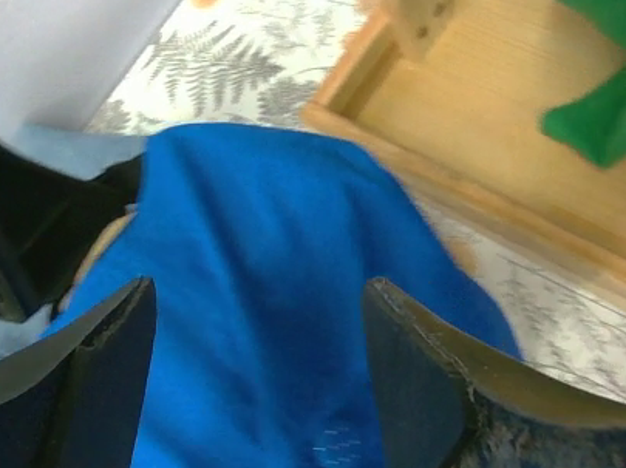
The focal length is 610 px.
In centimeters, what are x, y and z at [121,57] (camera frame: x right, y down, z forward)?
(-20.2, -18.6, 61.7)

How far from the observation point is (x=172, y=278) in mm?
203

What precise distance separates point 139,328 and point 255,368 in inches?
2.53

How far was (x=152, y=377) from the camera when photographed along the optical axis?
0.635 ft

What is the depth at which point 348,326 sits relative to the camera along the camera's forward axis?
0.20 metres

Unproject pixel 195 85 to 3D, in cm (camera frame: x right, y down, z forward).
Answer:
(-11.0, -13.9, 55.7)

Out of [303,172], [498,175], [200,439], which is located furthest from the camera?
[498,175]

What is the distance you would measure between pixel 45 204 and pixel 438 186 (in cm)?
24.6

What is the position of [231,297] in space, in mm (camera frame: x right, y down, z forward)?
(-27, 20, 196)

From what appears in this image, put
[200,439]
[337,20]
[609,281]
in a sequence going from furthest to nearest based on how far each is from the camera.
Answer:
[337,20] > [609,281] > [200,439]

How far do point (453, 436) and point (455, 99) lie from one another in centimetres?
40.8

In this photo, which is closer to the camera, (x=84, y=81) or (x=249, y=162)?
(x=249, y=162)

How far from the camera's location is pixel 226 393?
0.19m

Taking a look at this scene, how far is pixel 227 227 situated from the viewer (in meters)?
0.21

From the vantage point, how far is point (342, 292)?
0.670 ft

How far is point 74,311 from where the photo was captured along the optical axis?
222 mm

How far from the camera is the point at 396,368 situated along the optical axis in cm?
11.7

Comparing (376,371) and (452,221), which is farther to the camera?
(452,221)

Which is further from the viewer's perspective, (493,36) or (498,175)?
(493,36)

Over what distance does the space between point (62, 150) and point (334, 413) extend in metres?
0.45

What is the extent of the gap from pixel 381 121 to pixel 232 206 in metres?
0.29

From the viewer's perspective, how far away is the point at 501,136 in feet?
1.44
